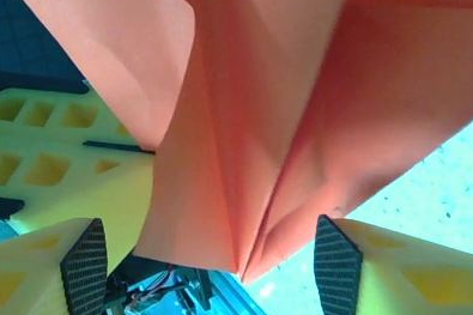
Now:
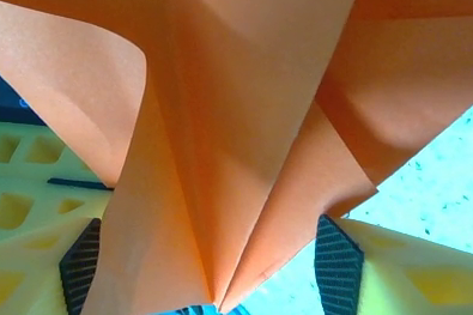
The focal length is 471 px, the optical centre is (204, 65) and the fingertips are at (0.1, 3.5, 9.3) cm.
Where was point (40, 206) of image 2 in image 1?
[77, 166]
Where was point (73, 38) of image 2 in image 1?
out of view
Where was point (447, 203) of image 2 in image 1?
[469, 185]
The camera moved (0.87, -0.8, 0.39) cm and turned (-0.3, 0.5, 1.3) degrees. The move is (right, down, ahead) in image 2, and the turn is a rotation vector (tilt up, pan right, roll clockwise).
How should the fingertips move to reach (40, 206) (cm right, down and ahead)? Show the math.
Same point in image 1: (77, 166)
Lens distortion: small
Without the rotation = (77, 166) rotated by (0.3, -0.5, -1.3) degrees = (75, 167)
Disparity in y = 167 - 206 = -39 px
Pixels from centre = 167 - 65 = 102 px
Depth = (focal length * move down - pixels from centre * move ahead) / disparity = (471 * (-0.8) - 102 * 0.39) / (-39) = (-376.8 - 39.78) / (-39) = -416.58 / (-39) = 10.7 cm
Right of the camera = (x - centre x) * depth / focal length = (40 - 204) * 10.7 / 471 = -3.7 cm
Down from the camera = (y - centre y) * depth / focal length = (206 - 65) * 10.7 / 471 = 3.2 cm
From the fingertips = (right, down, depth) - fingertips = (-3.7, 3.2, 10.7) - (0.1, 3.5, 9.3) = (-3.8, -0.3, 1.4) cm
If I closed now, would that point be between the fingertips? maybe
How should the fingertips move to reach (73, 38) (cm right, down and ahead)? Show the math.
Same point in image 1: out of view, so can't triangulate
Depth: about 8.3 cm
Right of the camera = (x - centre x) * depth / focal length = (73 - 204) * 8.3 / 471 = -2.3 cm
Down from the camera = (y - centre y) * depth / focal length = (38 - 65) * 8.3 / 471 = -0.5 cm
From the fingertips = (right, down, depth) - fingertips = (-2.3, -0.5, 8.3) - (0.1, 3.5, 9.3) = (-2.4, -4.0, -1.0) cm
If I closed now, would that point be between the fingertips? no
